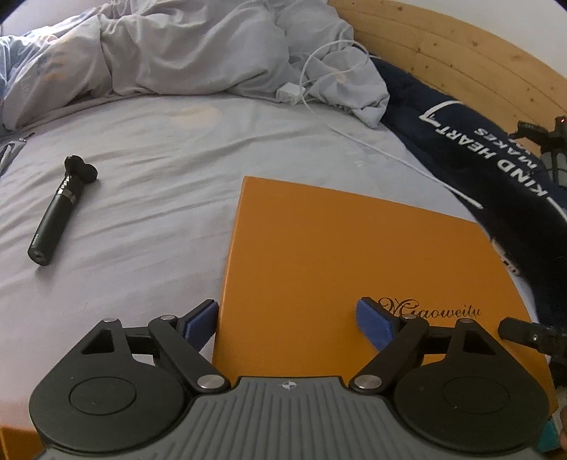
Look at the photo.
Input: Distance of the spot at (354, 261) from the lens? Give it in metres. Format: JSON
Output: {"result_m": 0.169}
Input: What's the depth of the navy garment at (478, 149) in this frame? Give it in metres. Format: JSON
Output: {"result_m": 0.381}
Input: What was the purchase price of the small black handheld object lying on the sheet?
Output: The purchase price of the black object cannot be determined from the photograph.
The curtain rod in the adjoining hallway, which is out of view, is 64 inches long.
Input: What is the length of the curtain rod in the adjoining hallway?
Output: The curtain rod in the adjoining hallway is 64 inches long.
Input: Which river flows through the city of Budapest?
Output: The Danube flows through the city of Budapest.
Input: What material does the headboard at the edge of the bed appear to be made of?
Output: Light-coloured wood.
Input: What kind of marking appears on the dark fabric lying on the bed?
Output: The dark fabric bears white printed lettering.
